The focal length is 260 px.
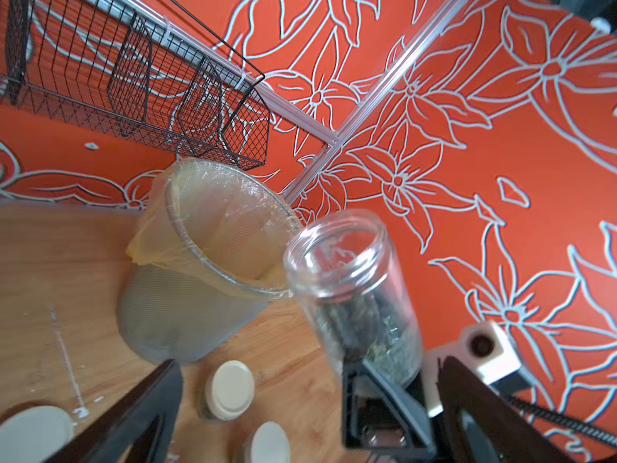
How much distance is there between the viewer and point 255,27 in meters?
0.47

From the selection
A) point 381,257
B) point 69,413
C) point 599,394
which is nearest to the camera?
point 381,257

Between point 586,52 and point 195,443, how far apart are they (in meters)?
1.03

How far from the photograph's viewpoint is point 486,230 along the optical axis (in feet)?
2.06

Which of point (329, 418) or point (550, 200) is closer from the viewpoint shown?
point (550, 200)

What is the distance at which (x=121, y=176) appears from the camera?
0.57 m

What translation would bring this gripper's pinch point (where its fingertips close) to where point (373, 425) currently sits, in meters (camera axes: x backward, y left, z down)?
(-0.114, -0.052, 0.097)

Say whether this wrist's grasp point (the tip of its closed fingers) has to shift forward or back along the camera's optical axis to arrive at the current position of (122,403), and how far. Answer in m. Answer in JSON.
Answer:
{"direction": "back", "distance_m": 0.023}

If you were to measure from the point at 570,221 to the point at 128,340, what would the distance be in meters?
0.88

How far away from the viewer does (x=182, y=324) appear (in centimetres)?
40.7

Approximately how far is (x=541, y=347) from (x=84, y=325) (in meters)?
0.89

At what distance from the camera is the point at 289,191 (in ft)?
3.13

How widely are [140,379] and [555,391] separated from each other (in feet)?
2.65

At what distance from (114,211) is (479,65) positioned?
0.95 m

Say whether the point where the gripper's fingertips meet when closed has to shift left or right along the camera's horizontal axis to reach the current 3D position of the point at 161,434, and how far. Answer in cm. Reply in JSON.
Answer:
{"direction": "left", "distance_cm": 4.8}

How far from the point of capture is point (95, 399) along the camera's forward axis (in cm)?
39.0

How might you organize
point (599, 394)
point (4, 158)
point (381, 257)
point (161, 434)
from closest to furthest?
point (161, 434) < point (381, 257) < point (4, 158) < point (599, 394)

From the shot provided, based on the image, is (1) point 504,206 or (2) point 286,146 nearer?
(1) point 504,206

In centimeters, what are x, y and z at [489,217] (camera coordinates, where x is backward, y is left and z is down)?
(-62.5, -43.5, -3.2)

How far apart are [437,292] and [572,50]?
0.58 m

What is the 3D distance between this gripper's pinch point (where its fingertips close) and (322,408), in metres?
0.67

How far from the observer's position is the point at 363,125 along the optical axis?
0.82 m

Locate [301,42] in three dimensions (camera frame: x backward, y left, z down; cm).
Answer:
(-54.1, 1.4, -37.7)

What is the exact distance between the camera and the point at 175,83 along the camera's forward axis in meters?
0.47

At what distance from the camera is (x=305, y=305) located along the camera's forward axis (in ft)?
0.63

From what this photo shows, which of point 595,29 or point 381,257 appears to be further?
point 595,29

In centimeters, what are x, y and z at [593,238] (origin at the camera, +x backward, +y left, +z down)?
(-52.1, -57.2, 1.2)
